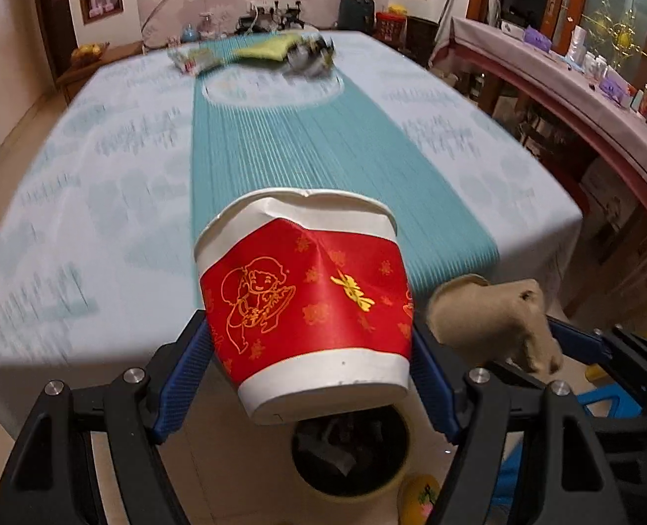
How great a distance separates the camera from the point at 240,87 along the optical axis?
0.378 m

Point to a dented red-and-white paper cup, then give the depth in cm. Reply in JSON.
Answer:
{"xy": [304, 301], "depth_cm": 8.4}

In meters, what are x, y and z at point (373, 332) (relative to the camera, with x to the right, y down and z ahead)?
(0.014, 0.020, 0.085)

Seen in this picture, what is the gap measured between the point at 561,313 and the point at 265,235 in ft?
4.555

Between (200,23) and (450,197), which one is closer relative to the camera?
(450,197)

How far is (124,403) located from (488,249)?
0.268 metres

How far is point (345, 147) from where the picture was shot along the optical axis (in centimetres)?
30.7

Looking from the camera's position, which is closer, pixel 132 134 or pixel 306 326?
pixel 306 326

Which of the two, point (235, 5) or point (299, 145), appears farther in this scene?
point (235, 5)

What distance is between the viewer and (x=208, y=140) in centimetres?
29.9

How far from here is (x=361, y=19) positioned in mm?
1850

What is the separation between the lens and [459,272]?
0.226 m

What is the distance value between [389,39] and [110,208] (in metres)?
2.539

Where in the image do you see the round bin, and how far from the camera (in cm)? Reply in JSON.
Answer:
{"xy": [348, 459], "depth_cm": 63.3}

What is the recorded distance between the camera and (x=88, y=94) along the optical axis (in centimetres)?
38.0

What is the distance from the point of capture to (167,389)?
0.069 m

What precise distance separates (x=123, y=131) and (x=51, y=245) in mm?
184

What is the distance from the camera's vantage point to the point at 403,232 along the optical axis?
24.4 cm

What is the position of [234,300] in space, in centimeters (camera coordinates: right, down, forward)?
(-2.8, 1.2, 9.3)
